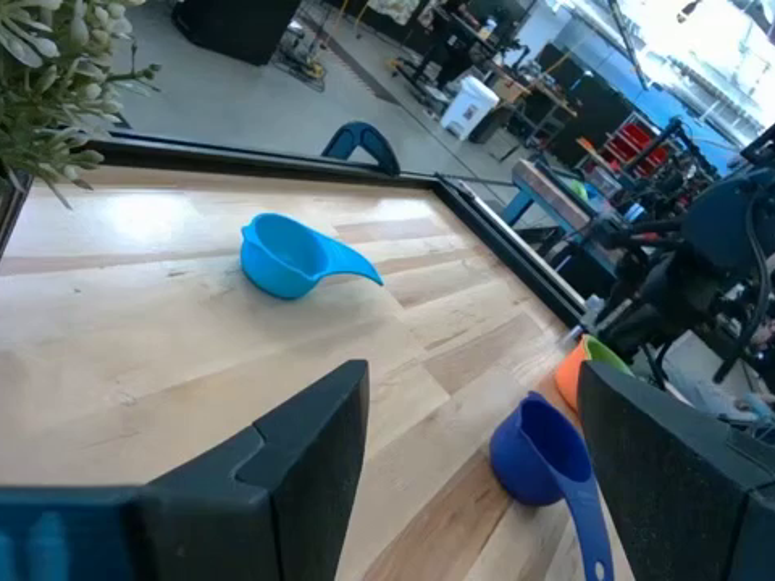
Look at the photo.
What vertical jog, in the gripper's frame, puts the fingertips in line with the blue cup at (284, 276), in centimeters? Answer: Move 5.8 centimeters down.
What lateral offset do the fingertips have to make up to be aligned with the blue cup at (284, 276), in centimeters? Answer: 11.5 centimeters to the left, roughly.
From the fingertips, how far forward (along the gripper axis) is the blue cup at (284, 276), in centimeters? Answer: Roughly 25.2 centimeters.
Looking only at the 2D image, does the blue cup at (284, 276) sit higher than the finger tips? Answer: Yes.
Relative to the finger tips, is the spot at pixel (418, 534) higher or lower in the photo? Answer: The spot at pixel (418, 534) is lower in the photo.
